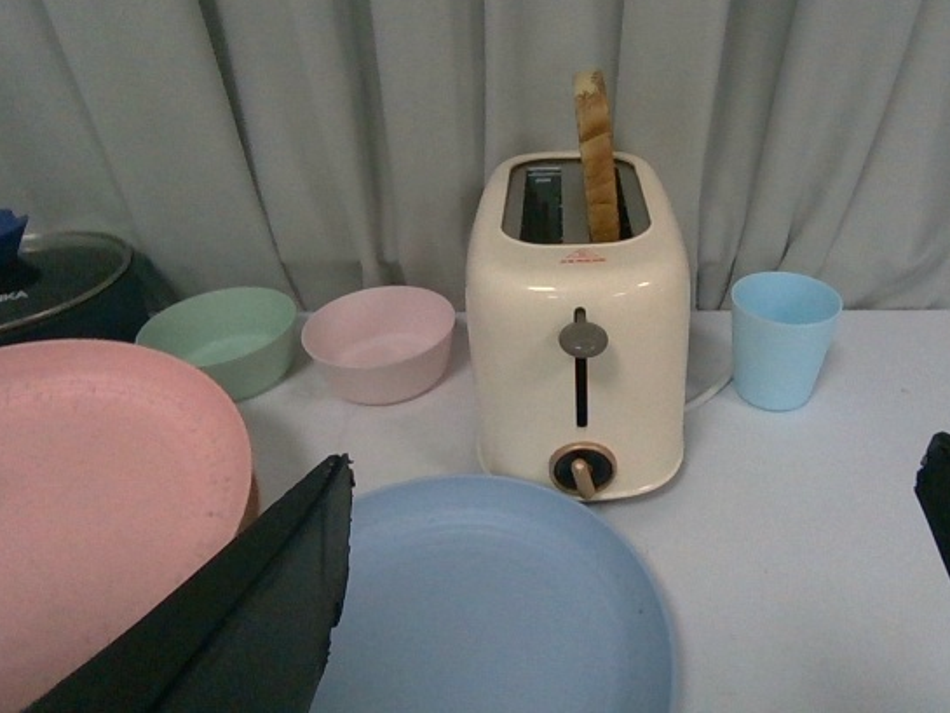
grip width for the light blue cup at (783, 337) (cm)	7
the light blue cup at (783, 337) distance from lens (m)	0.47
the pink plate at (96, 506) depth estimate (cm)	39
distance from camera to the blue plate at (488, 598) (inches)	15
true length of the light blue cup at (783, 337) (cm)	10
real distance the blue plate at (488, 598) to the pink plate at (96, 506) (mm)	231
